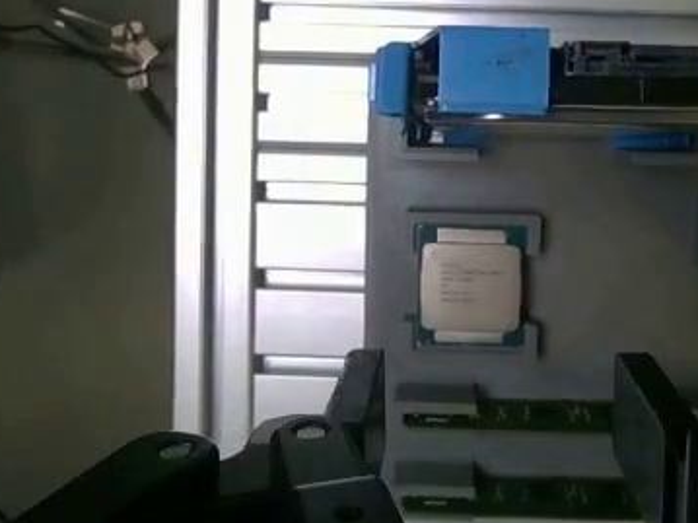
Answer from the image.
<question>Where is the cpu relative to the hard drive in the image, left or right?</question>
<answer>left</answer>
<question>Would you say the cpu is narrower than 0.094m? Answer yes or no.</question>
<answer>Yes.</answer>
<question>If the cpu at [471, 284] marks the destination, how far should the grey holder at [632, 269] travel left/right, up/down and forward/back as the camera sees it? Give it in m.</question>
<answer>left by 0.071, down by 0.005 and back by 0.011</answer>
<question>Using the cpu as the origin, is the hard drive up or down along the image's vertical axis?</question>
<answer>up</answer>
